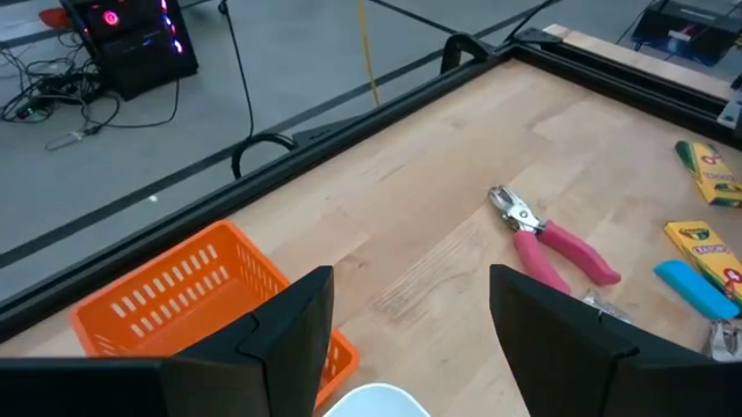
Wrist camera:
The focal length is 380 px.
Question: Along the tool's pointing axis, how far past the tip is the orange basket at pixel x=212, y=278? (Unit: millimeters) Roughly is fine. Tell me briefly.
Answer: Estimated 162 millimetres.

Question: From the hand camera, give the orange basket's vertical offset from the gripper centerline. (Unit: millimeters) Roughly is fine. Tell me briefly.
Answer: Around 94 millimetres down, I think.

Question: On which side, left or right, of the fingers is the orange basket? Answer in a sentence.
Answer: I'd say left.

